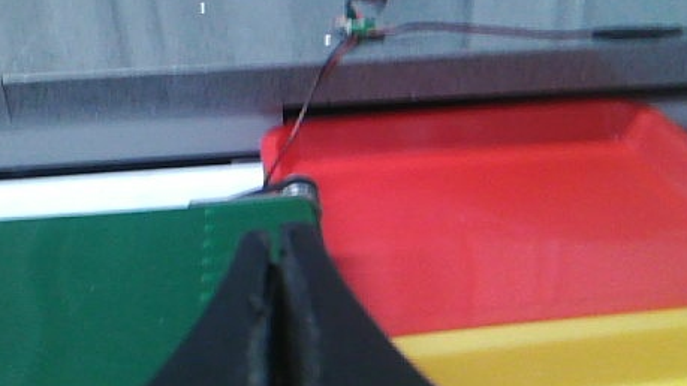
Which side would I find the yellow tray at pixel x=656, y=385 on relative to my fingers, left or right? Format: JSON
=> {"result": "right"}
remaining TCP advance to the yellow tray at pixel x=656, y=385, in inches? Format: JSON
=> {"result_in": 8}
